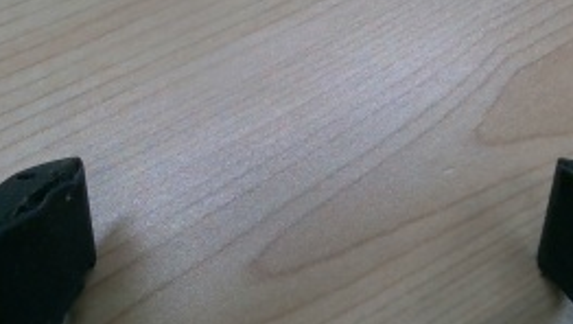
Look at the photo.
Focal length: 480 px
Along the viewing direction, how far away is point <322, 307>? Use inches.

3.8

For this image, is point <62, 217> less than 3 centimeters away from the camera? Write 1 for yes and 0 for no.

0

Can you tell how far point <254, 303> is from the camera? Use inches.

3.8

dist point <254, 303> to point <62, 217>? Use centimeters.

4.1

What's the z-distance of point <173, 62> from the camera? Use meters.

0.119

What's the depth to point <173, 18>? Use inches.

4.9

